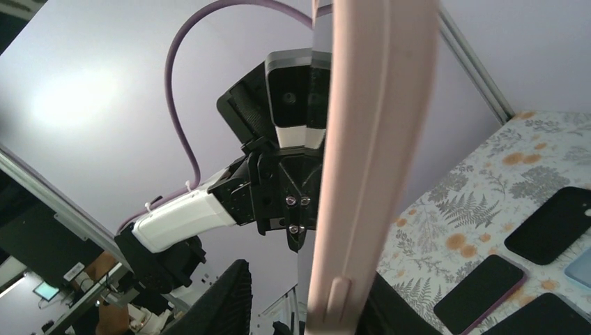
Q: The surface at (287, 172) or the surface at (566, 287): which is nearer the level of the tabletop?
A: The surface at (566, 287)
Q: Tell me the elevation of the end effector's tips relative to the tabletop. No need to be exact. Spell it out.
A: Forty-one centimetres
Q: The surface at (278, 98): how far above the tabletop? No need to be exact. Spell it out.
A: Forty-six centimetres
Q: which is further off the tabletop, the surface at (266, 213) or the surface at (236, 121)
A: The surface at (236, 121)
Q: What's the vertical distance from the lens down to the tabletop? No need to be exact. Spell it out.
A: Forty-six centimetres
